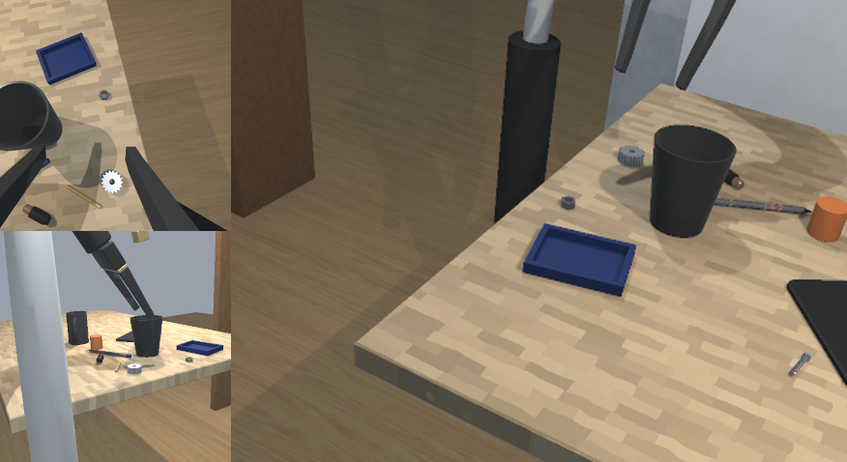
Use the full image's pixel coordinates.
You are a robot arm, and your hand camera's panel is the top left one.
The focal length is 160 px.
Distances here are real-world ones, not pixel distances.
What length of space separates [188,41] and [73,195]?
1445 millimetres

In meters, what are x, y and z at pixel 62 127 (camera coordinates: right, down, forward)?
(-0.098, 0.023, 0.277)

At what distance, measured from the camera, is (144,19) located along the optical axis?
1385mm

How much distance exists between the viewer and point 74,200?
0.250 meters

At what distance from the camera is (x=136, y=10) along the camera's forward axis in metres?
1.412

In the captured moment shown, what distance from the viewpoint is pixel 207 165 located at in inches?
42.22

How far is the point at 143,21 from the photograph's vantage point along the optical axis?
1378 mm

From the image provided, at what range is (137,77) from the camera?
123.1cm

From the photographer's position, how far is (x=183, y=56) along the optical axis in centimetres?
129.6

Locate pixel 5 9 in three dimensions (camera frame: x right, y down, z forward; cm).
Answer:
(-26.2, -25.2, 35.5)

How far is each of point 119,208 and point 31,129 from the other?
0.201 meters

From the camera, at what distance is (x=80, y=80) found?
0.310 m
